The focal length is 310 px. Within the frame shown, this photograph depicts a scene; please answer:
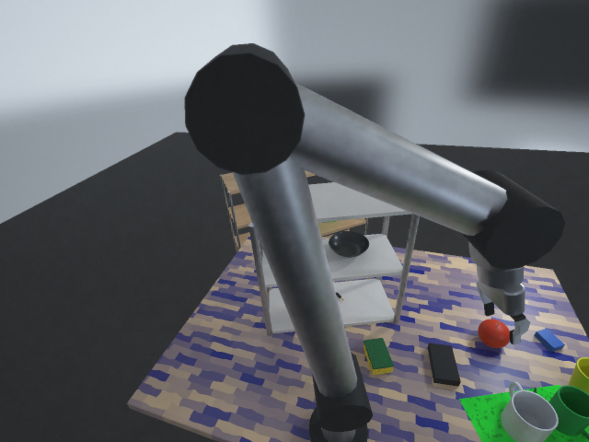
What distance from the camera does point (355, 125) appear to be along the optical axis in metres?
0.32

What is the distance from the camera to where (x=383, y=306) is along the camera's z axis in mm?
1029

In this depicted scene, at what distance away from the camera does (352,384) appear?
57.2 cm

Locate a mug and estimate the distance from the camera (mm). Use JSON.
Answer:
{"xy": [530, 412], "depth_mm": 738}

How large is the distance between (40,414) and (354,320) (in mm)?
1889

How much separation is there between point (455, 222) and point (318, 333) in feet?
0.81

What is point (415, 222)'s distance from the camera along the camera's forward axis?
2.524 ft

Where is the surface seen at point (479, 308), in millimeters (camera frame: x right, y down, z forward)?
(600, 286, 1011)

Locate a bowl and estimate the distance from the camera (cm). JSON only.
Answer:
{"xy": [349, 244], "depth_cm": 98.1}

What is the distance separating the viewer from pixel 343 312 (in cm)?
101.7

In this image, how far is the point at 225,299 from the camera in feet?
3.64

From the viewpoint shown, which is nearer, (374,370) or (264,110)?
(264,110)

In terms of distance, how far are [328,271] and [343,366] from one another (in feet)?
0.67

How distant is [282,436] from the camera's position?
2.417 feet

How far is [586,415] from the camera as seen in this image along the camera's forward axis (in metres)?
0.70

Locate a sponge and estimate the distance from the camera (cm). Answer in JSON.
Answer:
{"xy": [377, 356], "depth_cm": 85.7}

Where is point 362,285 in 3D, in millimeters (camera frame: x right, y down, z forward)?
(242, 232, 1111)

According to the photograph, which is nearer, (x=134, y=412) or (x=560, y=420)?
(x=560, y=420)

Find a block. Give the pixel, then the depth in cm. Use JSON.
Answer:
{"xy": [548, 340], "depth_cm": 88.2}

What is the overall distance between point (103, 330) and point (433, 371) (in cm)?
217.5

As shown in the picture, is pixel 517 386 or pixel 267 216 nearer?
pixel 267 216
